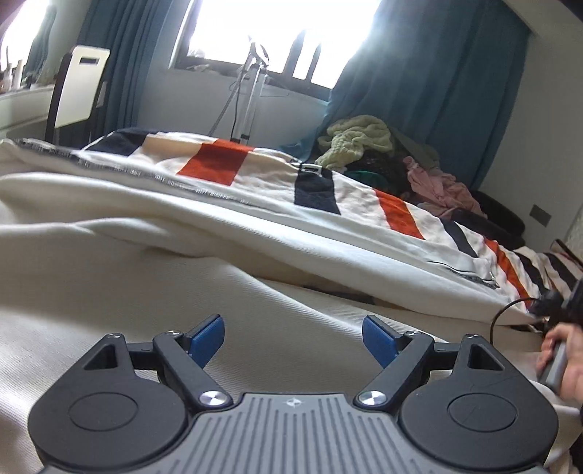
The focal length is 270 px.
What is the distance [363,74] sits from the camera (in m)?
1.363

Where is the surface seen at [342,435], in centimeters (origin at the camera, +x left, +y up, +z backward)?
(-1.0, -3.8, -4.8)

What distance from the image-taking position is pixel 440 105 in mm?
1506

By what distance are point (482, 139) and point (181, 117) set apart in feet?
7.280

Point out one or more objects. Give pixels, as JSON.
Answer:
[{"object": "window", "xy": [277, 40]}]

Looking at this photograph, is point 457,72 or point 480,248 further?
point 457,72

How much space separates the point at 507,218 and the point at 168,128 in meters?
2.390

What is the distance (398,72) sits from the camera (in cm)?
137.7

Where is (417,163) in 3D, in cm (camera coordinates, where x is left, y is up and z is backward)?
(-68.7, 50.2, -136.3)

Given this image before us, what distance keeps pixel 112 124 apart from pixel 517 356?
2087 millimetres

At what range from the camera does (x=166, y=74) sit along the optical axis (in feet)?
4.399

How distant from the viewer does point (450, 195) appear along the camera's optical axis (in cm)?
133.9

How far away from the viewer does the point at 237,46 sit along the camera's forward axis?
1415 mm

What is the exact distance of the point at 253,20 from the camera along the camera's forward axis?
1324 millimetres

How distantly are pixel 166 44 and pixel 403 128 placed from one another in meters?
1.674

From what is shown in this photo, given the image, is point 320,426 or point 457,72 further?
point 457,72

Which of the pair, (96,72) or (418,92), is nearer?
(96,72)

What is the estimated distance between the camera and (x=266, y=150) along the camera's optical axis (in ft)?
1.977
